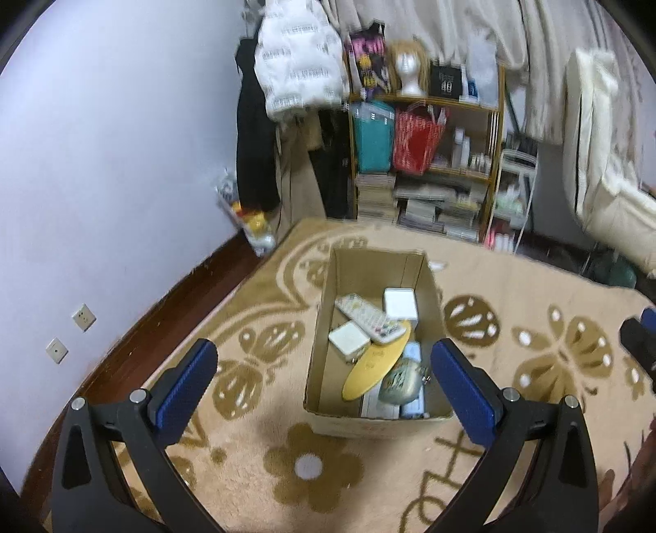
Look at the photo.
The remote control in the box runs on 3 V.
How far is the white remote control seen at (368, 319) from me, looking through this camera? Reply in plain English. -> The depth is 35.5 centimetres.
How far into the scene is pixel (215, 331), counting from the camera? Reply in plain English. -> Estimated at 42.9 centimetres.
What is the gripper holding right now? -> Nothing; its jaws are open.
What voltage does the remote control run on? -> The remote control runs on 3 V.
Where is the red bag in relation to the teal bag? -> The red bag is next to the teal bag on the shelf rack.
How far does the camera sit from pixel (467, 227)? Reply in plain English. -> Approximately 113.3 centimetres.
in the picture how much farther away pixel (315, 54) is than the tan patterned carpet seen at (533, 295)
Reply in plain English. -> I'd say 26.1 centimetres.
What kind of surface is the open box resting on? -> It is resting on a beige fabric surface with a brown floral pattern.
